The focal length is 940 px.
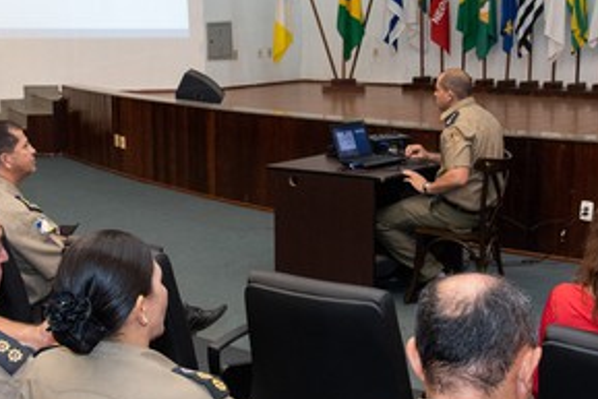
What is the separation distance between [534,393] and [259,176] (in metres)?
4.49

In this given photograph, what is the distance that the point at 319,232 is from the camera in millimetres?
4669

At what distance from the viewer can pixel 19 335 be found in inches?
96.0

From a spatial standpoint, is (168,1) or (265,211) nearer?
(265,211)

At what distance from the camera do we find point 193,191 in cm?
720

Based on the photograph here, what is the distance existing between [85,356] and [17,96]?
8.45 m

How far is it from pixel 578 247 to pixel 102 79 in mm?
6202

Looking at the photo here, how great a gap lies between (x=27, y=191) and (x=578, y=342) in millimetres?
6036

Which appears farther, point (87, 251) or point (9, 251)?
point (9, 251)

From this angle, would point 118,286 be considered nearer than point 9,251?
Yes

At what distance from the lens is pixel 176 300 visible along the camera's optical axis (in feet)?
8.39

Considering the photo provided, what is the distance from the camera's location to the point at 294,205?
4731 millimetres

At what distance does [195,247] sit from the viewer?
560cm

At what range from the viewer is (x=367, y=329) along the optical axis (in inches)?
85.8

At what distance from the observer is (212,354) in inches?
102

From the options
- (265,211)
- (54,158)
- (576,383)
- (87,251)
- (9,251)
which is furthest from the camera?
(54,158)

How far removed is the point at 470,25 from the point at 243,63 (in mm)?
2921

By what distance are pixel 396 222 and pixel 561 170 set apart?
1112 millimetres

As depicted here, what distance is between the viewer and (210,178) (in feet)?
23.0

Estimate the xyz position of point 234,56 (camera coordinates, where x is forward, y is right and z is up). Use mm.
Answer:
(11762, -807, 1789)

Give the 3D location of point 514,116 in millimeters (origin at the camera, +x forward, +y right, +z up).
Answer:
(8224, 1834, 711)

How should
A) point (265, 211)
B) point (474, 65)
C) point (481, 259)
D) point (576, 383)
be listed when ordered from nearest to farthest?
point (576, 383) → point (481, 259) → point (265, 211) → point (474, 65)

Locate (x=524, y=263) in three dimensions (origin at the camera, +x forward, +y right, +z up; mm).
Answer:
(5287, 1230, -350)
